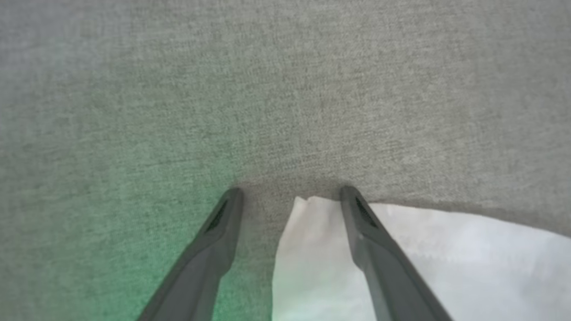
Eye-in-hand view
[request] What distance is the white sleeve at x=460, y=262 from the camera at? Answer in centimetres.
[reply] 9.9
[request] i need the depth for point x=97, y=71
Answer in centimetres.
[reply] 10.0
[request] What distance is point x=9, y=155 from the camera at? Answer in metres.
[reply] 0.098
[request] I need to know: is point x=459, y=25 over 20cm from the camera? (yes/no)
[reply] no
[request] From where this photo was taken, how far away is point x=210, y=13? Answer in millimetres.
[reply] 102
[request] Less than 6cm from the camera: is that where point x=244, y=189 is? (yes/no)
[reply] no
